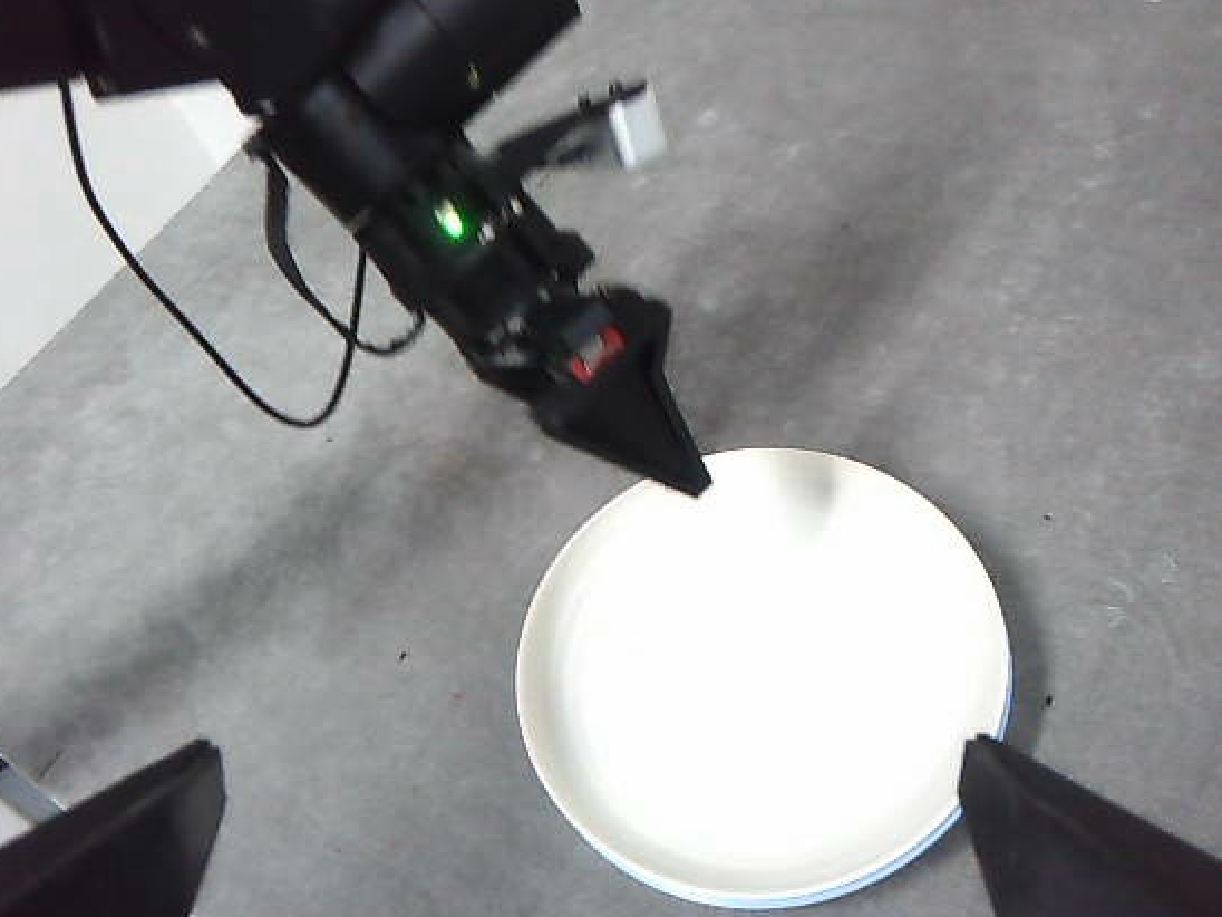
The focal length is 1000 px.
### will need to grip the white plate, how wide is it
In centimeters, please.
20.5 cm, roughly.

